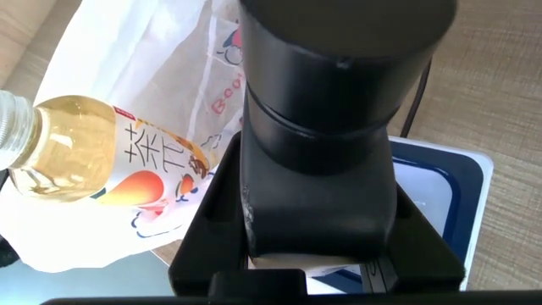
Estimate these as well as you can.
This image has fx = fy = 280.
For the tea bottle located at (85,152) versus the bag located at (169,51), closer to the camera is the tea bottle.
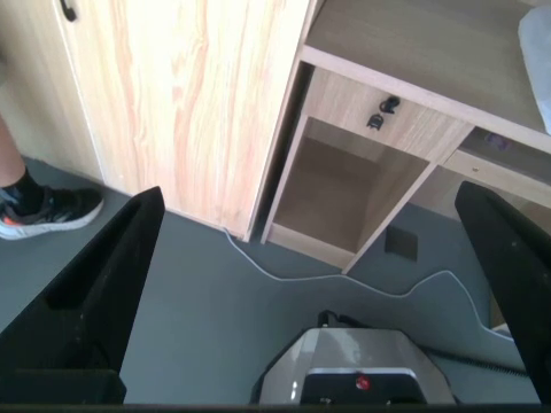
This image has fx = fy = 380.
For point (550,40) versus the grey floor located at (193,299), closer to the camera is point (550,40).
